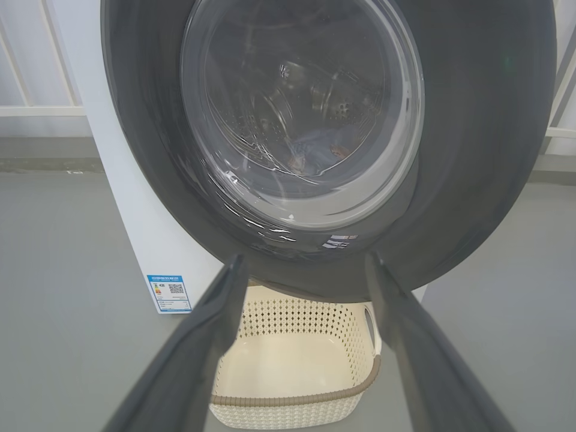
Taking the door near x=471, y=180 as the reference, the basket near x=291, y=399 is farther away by 0.130 meters.
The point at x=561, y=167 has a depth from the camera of 1.256 meters.
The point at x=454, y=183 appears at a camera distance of 0.245 meters.
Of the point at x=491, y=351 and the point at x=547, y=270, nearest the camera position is the point at x=491, y=351.
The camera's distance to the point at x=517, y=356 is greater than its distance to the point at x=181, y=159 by 0.113 meters.
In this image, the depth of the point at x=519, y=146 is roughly 0.203 meters.
